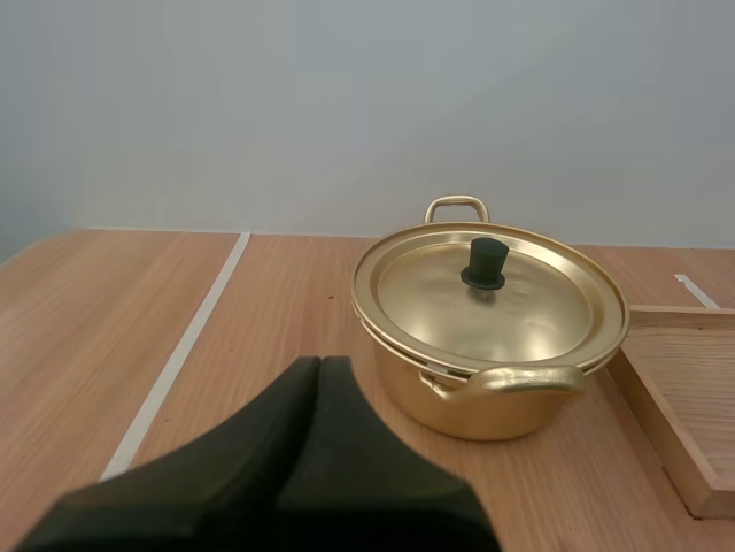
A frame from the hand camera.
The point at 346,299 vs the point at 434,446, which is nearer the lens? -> point at 434,446
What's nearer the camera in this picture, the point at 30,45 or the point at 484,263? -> point at 484,263
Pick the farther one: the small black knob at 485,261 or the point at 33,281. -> point at 33,281
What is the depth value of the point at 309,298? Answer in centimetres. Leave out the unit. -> 40
